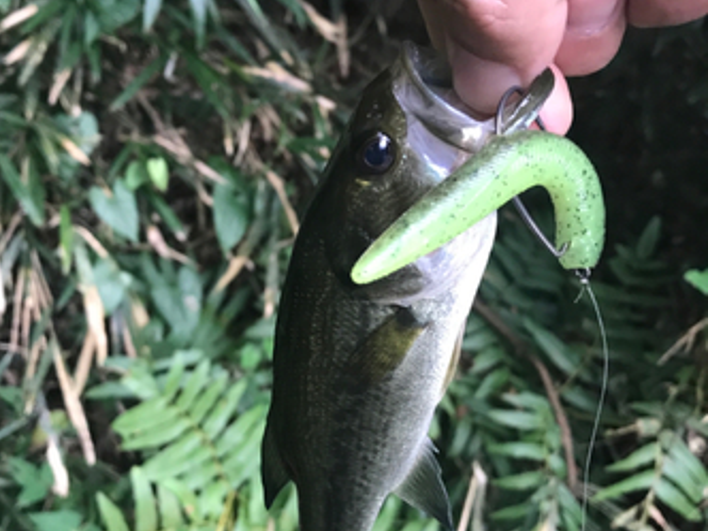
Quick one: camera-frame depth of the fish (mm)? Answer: ~217 millimetres
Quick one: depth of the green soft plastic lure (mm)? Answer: ~169 millimetres
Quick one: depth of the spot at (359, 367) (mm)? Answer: ~218 millimetres
